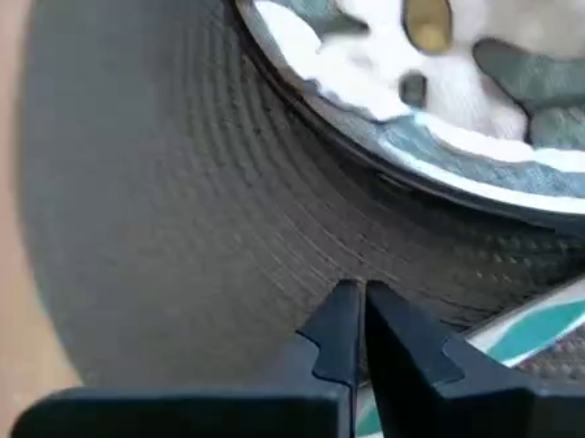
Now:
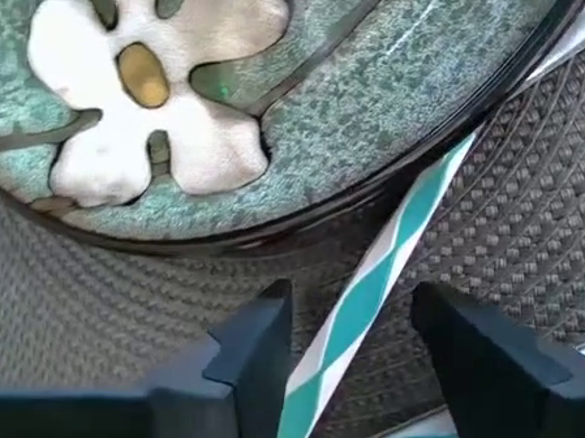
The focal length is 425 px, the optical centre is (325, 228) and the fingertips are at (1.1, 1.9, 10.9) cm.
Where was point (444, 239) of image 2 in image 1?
out of view
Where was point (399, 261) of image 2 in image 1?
out of view
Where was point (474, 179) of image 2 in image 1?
out of view
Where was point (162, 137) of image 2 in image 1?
[421, 82]
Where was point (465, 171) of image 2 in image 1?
out of view
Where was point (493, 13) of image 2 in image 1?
out of view
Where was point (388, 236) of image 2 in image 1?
out of view
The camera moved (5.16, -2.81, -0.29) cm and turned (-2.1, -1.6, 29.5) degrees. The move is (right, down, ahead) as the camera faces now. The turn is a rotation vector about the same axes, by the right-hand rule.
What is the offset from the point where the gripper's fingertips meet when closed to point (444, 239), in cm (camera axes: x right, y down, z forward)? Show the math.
Match in image 1: out of view, so can't triangulate
Depth ≈ 10.9 cm
Right of the camera = (x − centre x) × depth / focal length = (444 − 325) × 10.9 / 425 = 3.1 cm
Down from the camera = (y − centre y) × depth / focal length = (239 − 228) × 10.9 / 425 = 0.3 cm
From the fingertips = (right, down, depth) − fingertips = (3.1, 0.3, 10.9) − (1.1, 1.9, 10.9) = (2.0, -1.6, 0.0) cm
Between the fingers? maybe
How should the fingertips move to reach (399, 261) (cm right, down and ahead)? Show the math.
Match in image 1: out of view, so can't triangulate
Depth ≈ 10.5 cm
Right of the camera = (x − centre x) × depth / focal length = (399 − 325) × 10.5 / 425 = 1.8 cm
Down from the camera = (y − centre y) × depth / focal length = (261 − 228) × 10.5 / 425 = 0.8 cm
From the fingertips = (right, down, depth) − fingertips = (1.8, 0.8, 10.5) − (1.1, 1.9, 10.9) = (0.7, -1.1, -0.4) cm
Between the fingers? maybe
